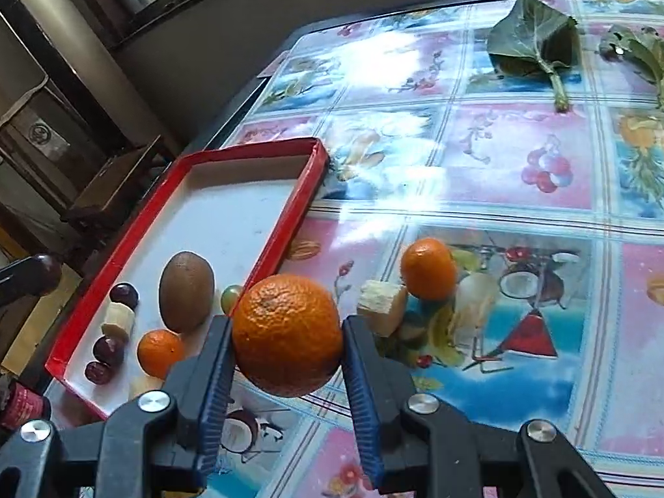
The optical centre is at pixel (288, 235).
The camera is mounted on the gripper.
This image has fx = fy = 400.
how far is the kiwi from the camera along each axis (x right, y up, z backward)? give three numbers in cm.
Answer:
(-7.2, -4.6, -28.2)
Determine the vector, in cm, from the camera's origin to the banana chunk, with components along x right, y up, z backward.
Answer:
(5.1, -4.2, -20.7)
